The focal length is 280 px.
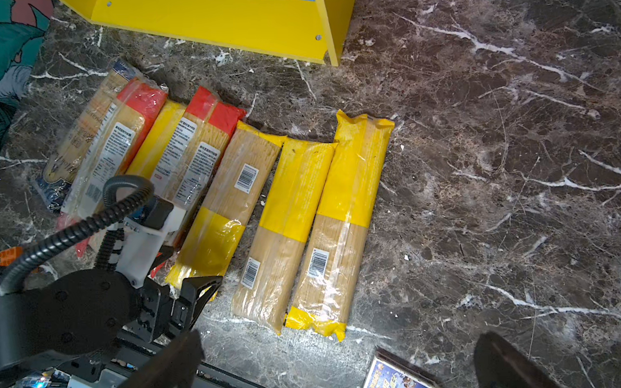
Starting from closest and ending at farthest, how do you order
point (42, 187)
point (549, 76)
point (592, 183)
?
1. point (592, 183)
2. point (549, 76)
3. point (42, 187)

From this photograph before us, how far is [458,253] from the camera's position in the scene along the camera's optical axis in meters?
0.385

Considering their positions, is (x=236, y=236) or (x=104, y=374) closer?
(x=236, y=236)

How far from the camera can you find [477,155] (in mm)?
393

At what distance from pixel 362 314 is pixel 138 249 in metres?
0.299

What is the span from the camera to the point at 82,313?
22.5cm

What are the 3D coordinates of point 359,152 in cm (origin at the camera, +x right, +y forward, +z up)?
(7.4, 40.4, 5.7)

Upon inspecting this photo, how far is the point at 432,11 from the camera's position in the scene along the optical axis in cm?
43.3

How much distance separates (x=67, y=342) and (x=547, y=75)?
618mm

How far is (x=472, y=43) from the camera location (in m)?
0.413

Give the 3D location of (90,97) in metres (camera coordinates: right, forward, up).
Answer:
(-0.415, 0.563, 0.172)

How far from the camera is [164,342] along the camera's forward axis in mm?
467

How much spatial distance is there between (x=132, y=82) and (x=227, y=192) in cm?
24.4

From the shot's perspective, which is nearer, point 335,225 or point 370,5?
point 335,225

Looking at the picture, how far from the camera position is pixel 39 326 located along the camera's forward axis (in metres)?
0.205

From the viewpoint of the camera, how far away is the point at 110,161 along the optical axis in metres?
0.481

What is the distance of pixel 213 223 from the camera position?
0.443m

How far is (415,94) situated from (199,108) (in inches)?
13.74

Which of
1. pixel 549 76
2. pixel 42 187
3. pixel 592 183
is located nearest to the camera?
pixel 592 183

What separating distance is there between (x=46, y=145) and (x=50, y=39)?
0.678 ft

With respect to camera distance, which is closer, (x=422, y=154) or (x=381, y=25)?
(x=422, y=154)

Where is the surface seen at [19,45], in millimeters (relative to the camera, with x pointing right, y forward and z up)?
(-598, 625, 288)

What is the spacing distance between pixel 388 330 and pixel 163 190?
15.60 inches
